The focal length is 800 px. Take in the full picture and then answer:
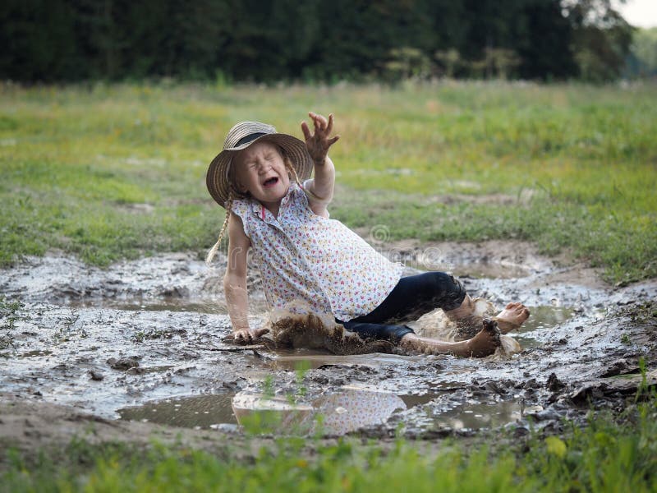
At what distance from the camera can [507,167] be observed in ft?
42.1

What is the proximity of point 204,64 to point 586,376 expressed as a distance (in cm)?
3613

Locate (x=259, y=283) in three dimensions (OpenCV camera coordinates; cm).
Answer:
(-58, 31, 670)

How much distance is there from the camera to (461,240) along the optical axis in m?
8.17

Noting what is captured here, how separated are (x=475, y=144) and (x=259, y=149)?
10.1 meters

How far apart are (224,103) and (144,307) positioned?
58.0ft

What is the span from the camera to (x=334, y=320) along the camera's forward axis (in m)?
4.85

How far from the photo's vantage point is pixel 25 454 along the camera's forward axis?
260 centimetres

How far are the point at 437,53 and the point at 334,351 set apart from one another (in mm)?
35062

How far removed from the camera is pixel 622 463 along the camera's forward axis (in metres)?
2.64

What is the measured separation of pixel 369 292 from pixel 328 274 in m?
0.29

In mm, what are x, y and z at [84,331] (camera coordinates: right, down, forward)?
(-1516, 527, 4965)

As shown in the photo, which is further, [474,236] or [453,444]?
[474,236]

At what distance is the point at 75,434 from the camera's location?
2.76 m

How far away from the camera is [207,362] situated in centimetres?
443

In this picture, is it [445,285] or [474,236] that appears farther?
[474,236]

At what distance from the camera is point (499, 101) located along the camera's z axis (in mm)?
21859

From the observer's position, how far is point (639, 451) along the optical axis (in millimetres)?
2734

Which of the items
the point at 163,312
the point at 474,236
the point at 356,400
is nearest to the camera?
the point at 356,400

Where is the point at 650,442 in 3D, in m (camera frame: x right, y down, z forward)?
(1.13, 0.69, 2.81)

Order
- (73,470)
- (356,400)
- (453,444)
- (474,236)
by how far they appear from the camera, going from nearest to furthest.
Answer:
(73,470)
(453,444)
(356,400)
(474,236)

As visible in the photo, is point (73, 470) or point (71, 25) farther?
point (71, 25)

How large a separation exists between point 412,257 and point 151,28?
3205 centimetres
